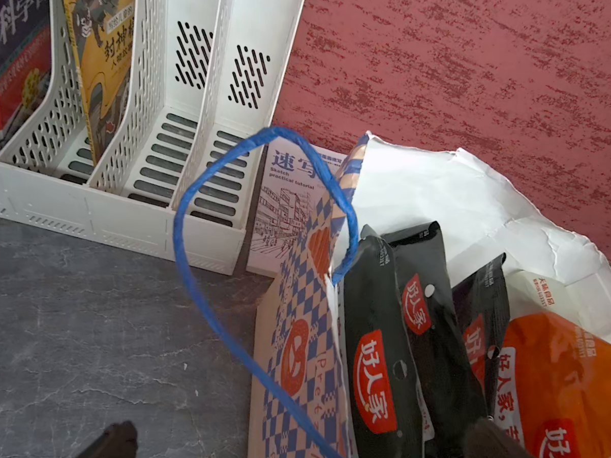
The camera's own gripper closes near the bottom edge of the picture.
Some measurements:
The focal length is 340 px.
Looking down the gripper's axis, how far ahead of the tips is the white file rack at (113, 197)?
26.2cm
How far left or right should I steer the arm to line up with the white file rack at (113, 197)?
18.7cm to the left
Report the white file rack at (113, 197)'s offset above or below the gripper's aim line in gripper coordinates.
2.7cm down
